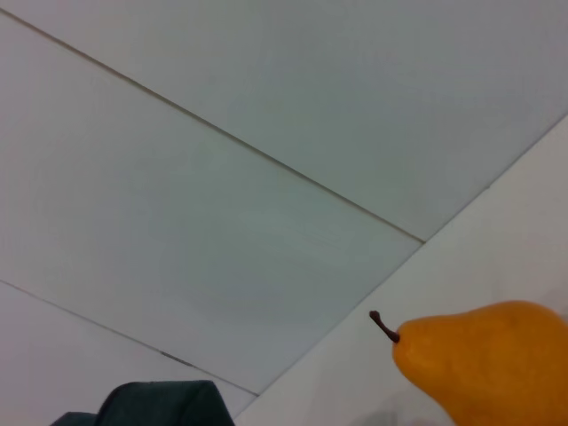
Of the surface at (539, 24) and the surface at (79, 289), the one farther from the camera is the surface at (79, 289).
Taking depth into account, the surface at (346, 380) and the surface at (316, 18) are 33.4 centimeters apart.
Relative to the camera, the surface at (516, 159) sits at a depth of 43.6 centimeters.
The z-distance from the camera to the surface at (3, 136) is 50.7 centimeters.
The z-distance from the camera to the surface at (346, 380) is 52.5 centimeters.
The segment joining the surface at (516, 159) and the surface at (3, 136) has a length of 45.6 centimeters.
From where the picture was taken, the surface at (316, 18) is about 39.0 centimeters away.
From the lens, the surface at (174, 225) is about 54.9 centimeters away.
